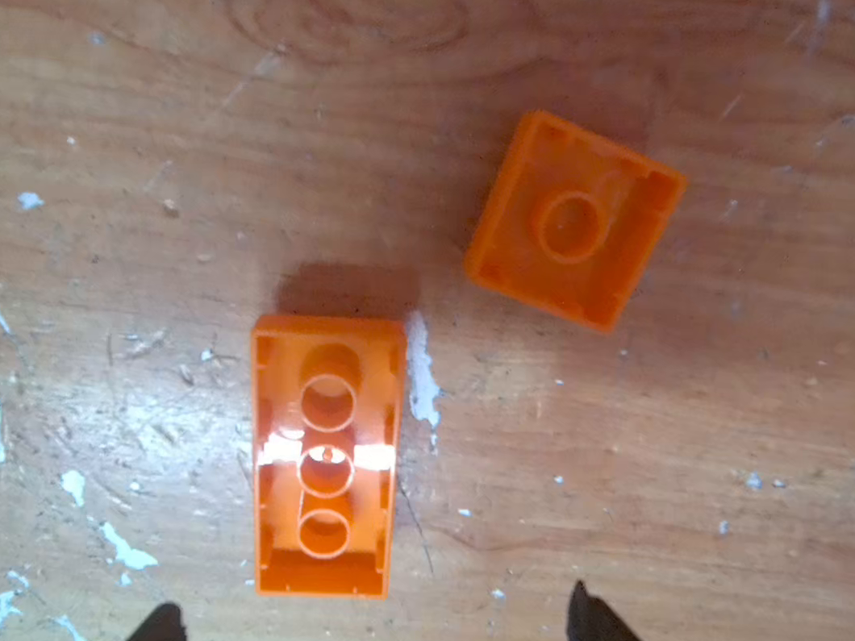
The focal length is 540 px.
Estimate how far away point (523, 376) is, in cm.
13.1
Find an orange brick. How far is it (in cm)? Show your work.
Pixel: (328, 365)
Edge pixels: (321, 595), (329, 318)
Size in the image = √((329 − 321)² + (595 − 318)²) = 277 px
Physical size ≈ 6.5 cm
Depth = focal length × physical size / size in the image = 540 × 6.5 / 277 = 12.7 cm
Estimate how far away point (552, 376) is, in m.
0.13
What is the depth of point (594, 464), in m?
0.14
